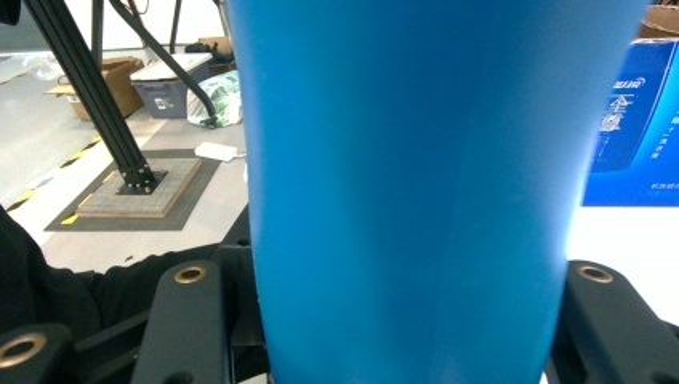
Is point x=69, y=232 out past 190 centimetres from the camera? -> no
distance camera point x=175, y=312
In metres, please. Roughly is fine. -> 0.06 metres
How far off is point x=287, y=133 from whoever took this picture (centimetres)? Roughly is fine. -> 5 centimetres
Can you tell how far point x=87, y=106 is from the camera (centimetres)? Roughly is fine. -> 136 centimetres
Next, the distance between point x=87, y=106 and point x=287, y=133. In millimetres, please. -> 1667 millimetres
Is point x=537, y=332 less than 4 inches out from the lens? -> yes
